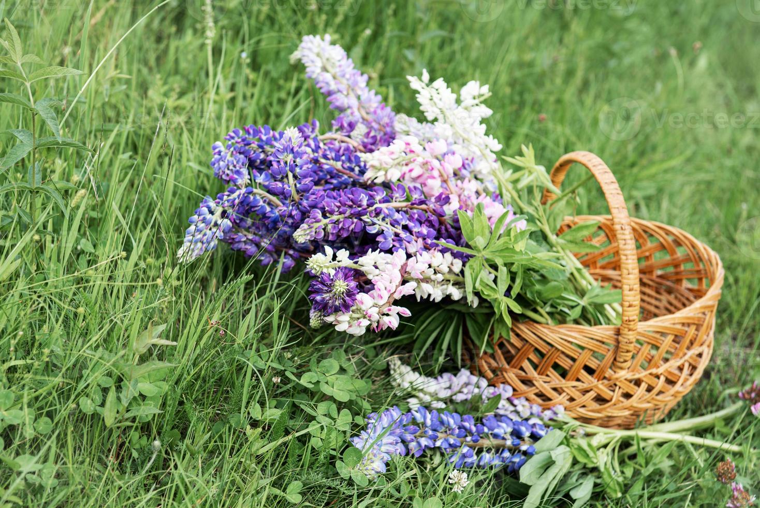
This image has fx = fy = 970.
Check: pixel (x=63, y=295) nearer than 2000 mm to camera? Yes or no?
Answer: yes
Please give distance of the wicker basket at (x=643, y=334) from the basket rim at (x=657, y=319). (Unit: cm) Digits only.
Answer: 4.4
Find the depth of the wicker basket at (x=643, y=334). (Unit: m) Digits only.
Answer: 1.299
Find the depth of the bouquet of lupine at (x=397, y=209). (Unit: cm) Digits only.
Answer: 124.6
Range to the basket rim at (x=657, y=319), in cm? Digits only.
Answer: 132.8
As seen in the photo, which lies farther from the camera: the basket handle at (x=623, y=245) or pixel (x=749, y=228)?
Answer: pixel (x=749, y=228)
